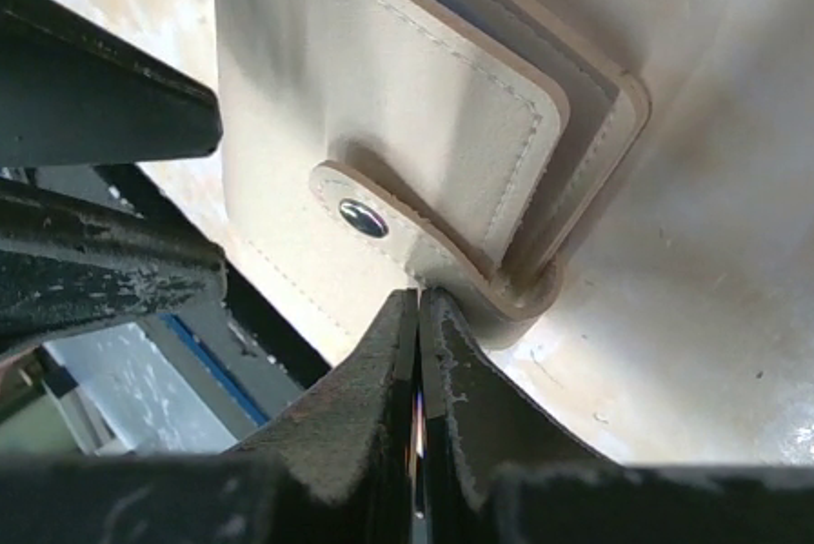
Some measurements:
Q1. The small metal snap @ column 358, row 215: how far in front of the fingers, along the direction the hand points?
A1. About 0.7 cm

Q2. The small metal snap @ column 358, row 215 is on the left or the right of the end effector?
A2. Left

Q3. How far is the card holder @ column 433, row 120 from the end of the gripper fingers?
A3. About 4.5 cm

